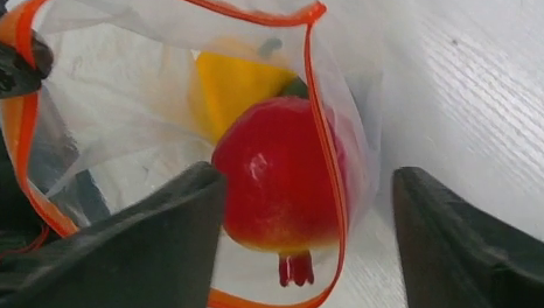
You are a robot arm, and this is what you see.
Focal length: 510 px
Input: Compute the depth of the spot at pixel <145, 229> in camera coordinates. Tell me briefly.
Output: Estimated at 9.4 cm.
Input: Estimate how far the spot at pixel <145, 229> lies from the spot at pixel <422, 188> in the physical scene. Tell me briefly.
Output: About 6.1 cm.
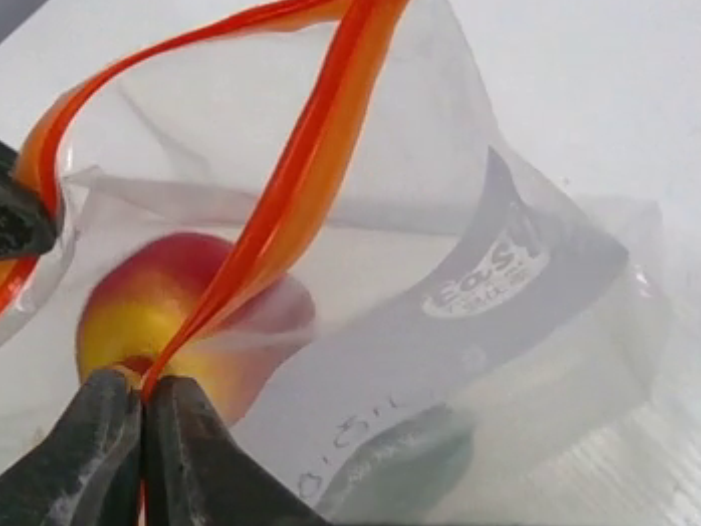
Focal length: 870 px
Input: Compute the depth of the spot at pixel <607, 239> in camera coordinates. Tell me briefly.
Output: Estimated at 40.6 cm.
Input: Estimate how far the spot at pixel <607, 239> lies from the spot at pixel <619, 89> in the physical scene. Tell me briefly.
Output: About 7.7 cm.
